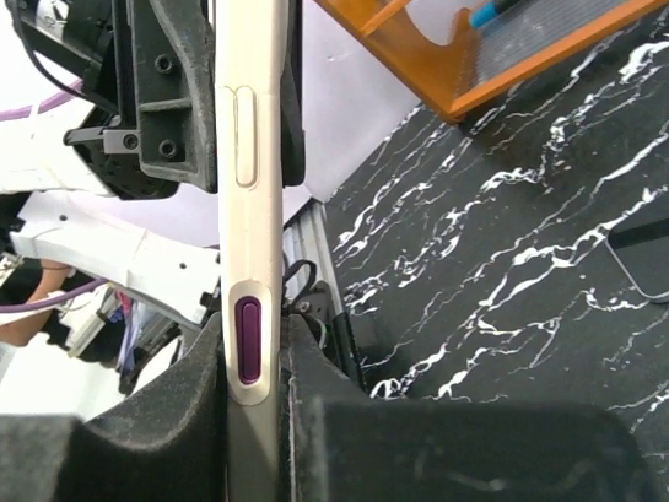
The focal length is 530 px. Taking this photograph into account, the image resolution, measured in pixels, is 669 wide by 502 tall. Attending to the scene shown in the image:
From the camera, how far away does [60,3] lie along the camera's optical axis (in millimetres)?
238

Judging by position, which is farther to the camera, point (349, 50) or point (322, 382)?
point (349, 50)

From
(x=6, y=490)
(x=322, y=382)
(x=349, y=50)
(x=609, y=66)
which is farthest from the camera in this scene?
(x=349, y=50)

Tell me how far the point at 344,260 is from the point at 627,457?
24.52 inches

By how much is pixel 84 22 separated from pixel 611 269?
1.165 feet

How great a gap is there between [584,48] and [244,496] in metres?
0.543

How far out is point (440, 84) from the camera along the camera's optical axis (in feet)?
1.991

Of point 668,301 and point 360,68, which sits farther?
point 360,68

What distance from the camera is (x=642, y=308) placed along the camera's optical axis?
13.60 inches

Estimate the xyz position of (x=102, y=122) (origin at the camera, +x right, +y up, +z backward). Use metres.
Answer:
(-0.150, 0.083, -0.333)

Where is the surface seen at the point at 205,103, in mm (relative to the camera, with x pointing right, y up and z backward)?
(-39, 45, -159)

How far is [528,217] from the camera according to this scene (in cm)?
46.0

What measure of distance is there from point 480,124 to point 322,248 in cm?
25.3

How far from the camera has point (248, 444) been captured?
10.7 cm

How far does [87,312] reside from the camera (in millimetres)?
1393

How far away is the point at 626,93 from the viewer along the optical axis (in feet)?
1.489

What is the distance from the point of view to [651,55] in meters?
0.456

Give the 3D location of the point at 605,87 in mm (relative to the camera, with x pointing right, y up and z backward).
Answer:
(230, 139, -475)

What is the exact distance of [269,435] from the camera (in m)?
0.108

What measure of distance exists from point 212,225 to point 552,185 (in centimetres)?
50.9

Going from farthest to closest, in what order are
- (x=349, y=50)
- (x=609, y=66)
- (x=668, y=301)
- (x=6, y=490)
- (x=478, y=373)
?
(x=349, y=50) > (x=609, y=66) > (x=478, y=373) > (x=668, y=301) > (x=6, y=490)

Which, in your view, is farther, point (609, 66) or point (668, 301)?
point (609, 66)

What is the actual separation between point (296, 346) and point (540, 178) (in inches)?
16.47
